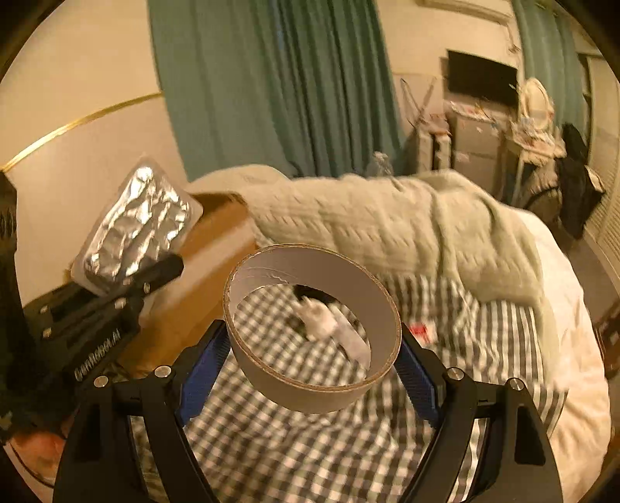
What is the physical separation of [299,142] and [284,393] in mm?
2337

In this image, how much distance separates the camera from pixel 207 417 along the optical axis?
0.692ft

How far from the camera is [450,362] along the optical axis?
212mm

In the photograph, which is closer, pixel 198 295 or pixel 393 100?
pixel 198 295

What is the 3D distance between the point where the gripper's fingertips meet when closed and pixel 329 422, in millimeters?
190

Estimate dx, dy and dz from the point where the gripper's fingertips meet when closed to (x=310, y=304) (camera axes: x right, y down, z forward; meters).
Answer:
(0.000, 0.026, 0.198)

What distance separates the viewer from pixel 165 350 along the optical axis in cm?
22.3

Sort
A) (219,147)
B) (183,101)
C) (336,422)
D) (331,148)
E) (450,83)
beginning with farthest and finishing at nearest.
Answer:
(331,148), (450,83), (219,147), (183,101), (336,422)

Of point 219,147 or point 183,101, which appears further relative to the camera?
point 219,147

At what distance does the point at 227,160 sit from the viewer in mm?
1241

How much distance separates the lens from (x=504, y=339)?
24.1 centimetres

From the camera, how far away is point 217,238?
287mm

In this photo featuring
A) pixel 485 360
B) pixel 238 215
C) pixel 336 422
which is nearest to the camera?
pixel 485 360

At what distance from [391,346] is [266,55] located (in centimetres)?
210.4

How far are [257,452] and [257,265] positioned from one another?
214mm

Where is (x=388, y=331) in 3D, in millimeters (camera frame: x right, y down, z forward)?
(37, 34, 104)

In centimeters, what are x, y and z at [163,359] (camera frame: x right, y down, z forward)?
(-16.8, 11.6, 22.0)

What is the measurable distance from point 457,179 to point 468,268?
362 mm

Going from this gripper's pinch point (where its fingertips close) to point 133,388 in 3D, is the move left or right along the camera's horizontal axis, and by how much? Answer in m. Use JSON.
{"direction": "left", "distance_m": 0.064}

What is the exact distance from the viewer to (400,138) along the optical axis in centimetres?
186.4

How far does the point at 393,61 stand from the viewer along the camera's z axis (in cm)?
145.6

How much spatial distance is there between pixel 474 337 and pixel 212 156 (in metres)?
1.316

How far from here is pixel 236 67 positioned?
1.101 metres

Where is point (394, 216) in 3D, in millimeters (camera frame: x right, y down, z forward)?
(151, -76, 405)

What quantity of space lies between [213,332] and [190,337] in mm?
206

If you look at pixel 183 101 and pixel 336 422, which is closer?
pixel 336 422

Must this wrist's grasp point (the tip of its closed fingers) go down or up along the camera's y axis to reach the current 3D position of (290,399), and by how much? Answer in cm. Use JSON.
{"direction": "down", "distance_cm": 1.9}
